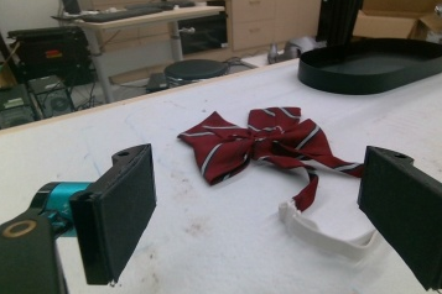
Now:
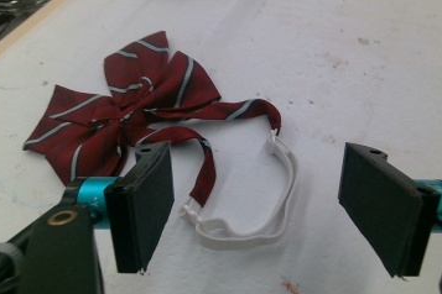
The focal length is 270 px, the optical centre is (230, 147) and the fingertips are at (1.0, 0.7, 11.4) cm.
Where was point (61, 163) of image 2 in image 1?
[201, 151]
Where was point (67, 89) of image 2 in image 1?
[220, 116]
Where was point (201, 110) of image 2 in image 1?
[316, 156]
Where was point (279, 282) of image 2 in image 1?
[350, 292]
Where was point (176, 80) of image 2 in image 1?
[302, 133]
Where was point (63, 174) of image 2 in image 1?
[200, 158]
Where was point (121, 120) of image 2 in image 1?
[255, 140]
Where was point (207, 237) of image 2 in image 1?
[300, 224]
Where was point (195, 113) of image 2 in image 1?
[311, 156]
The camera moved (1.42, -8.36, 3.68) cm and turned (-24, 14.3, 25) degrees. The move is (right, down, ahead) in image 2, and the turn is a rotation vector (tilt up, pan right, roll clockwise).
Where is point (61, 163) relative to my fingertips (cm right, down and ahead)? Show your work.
Same point in image 1: (201, 151)
Lens distortion: small
Without the rotation = (201, 151) rotated by (24, -14.3, -25) degrees = (104, 62)
Parallax in y = 62 − 163 = -101 px
Pixels from centre = 62 − 147 = -85 px
Depth = (focal length × move down − pixels from centre × move ahead) ÷ parallax = (270 × (-8.36) − (-85) × 3.68) ÷ (-101) = (-2257.2 − (-312.8)) ÷ (-101) = -1944.4 ÷ (-101) = 19.3 cm
Right of the camera = (x − centre x) × depth ÷ focal length = (61 − 230) × 19.3 ÷ 270 = -12.1 cm
Down from the camera = (y − centre y) × depth ÷ focal length = (163 − 147) × 19.3 ÷ 270 = 1.1 cm
From the fingertips = (right, down, depth) − fingertips = (-12.1, 1.1, 19.3) − (1.0, 0.7, 11.4) = (-13.1, 0.4, 7.9) cm
Between the fingers? no
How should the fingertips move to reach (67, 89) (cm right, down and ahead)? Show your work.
Same point in image 1: (220, 116)
Lens distortion: small
Without the rotation = (220, 116) rotated by (24, -14.3, -25) degrees = (102, 12)
Parallax in y = 12 − 89 = -77 px
Pixels from centre = 12 − 147 = -135 px
Depth = (focal length × move down − pixels from centre × move ahead) ÷ parallax = (270 × (-8.36) − (-135) × 3.68) ÷ (-77) = (-2257.2 − (-496.8)) ÷ (-77) = -1760.4 ÷ (-77) = 22.9 cm
Right of the camera ≈ -14.0 cm
Down from the camera ≈ -5.0 cm
From the fingertips = (right, down, depth) − fingertips = (-14.0, -5.0, 22.9) − (1.0, 0.7, 11.4) = (-15.0, -5.7, 11.5) cm
Between the fingers? no
